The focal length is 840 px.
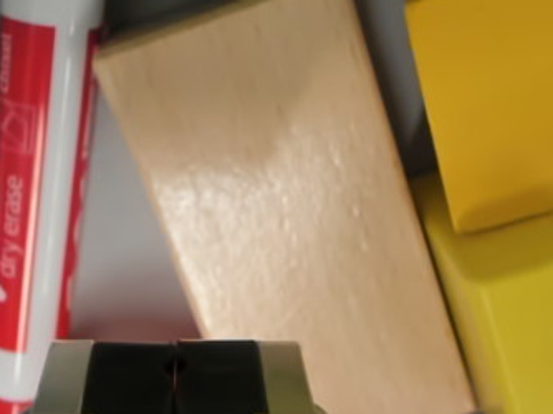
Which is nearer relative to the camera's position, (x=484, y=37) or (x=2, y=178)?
(x=484, y=37)

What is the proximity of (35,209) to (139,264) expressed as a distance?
29 millimetres

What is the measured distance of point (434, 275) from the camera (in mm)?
156

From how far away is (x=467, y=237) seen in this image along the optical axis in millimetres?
144

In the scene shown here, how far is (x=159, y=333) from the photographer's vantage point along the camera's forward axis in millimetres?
180

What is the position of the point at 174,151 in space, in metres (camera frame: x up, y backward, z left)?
(0.010, -0.145, 0.018)

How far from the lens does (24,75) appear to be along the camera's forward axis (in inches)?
5.63

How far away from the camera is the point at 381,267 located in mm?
155

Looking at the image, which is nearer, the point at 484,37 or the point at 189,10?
the point at 484,37

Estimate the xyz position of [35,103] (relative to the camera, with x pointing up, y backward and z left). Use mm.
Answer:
(18, -145, 43)

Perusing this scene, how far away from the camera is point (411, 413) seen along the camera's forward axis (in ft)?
0.546

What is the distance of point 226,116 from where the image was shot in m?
0.143

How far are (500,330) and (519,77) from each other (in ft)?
0.130

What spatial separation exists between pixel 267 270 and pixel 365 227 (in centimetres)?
1.9

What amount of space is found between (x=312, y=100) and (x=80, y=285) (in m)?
0.067

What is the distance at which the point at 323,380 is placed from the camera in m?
0.163

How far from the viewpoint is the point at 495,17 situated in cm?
12.9

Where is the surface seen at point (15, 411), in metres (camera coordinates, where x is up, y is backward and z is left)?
(-0.041, -0.168, 0.052)

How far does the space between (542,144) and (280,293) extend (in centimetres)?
5.2
